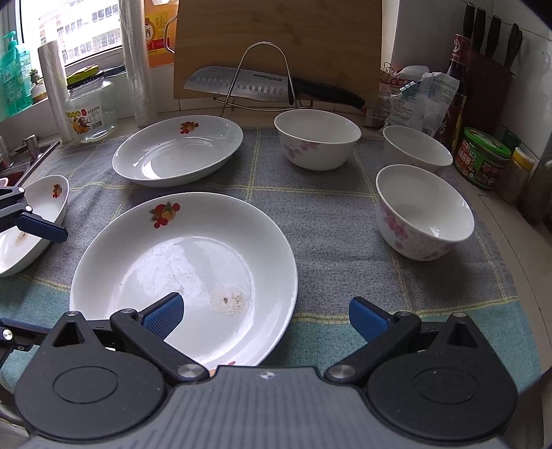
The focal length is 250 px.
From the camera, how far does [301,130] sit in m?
0.34

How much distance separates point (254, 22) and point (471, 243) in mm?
460

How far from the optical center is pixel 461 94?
31.5 centimetres

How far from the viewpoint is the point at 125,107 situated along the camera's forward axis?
0.47m

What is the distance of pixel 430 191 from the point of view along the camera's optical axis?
247 millimetres

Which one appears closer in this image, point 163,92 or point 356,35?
point 356,35

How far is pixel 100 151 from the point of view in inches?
14.77

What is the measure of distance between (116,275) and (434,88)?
21.15 inches

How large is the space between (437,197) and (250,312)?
0.768 feet

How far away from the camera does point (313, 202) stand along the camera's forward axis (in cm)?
28.4

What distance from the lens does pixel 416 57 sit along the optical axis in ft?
1.21

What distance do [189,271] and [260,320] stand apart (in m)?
0.08

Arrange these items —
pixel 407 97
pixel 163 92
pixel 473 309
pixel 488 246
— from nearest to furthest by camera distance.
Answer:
pixel 473 309, pixel 488 246, pixel 407 97, pixel 163 92

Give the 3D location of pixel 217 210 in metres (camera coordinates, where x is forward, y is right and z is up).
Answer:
(0.237, -0.046, 0.024)

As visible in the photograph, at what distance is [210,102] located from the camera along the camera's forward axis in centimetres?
47.9

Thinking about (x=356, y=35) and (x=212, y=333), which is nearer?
(x=212, y=333)

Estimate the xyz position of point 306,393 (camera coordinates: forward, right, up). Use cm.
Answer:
(4.7, 0.9, -3.4)

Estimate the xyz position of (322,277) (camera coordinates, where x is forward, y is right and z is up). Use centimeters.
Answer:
(21.9, 4.8, -3.6)

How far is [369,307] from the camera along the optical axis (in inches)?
4.55

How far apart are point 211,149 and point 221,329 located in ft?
0.85

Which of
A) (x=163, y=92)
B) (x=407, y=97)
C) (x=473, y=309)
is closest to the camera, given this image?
(x=473, y=309)

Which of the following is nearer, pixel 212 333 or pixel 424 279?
pixel 212 333

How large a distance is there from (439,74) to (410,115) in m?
0.10
